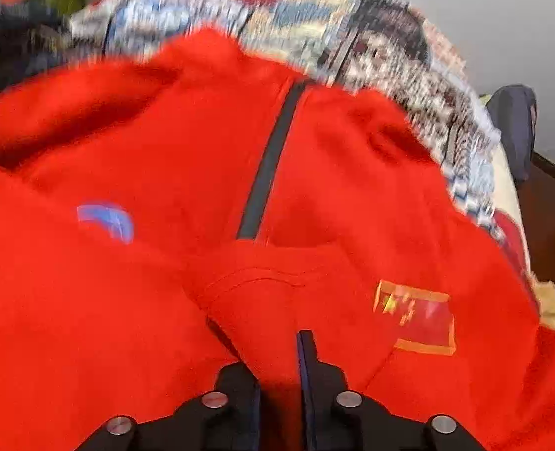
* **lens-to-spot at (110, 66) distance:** 0.198 m.
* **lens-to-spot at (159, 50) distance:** 0.224 m.
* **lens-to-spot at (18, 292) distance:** 0.119 m.
